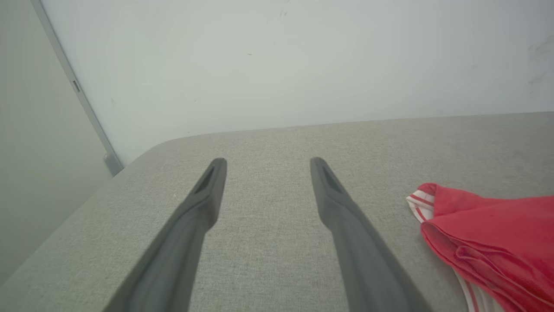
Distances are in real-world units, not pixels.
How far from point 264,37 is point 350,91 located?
30.0cm

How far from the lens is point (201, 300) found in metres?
0.194

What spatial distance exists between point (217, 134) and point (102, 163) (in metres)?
0.602

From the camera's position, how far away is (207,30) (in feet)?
1.951

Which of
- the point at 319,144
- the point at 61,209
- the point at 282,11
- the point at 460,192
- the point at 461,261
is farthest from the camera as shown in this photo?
the point at 61,209

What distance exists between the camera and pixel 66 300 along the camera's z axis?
205mm

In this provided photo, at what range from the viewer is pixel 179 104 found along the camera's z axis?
28.26 inches

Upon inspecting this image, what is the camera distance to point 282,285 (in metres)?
0.198

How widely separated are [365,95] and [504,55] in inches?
15.65

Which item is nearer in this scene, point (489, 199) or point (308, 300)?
point (308, 300)

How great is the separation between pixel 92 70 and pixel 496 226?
101.3 cm

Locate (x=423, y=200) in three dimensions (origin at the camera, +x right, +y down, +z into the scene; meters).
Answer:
(0.161, 0.058, 0.230)

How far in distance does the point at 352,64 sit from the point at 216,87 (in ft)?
1.376

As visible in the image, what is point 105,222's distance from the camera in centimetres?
29.9

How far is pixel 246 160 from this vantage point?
1.277ft

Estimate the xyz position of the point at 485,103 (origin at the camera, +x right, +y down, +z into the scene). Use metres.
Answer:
(0.651, -0.142, 0.633)

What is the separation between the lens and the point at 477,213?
0.196 metres

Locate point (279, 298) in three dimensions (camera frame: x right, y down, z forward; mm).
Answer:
(2, 137, 190)

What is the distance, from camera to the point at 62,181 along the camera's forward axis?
25.74 inches

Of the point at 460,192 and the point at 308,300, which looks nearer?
the point at 308,300

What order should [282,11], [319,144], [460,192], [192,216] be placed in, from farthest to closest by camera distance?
1. [282,11]
2. [319,144]
3. [460,192]
4. [192,216]

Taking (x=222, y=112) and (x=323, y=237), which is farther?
(x=222, y=112)

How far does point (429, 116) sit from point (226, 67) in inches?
25.87
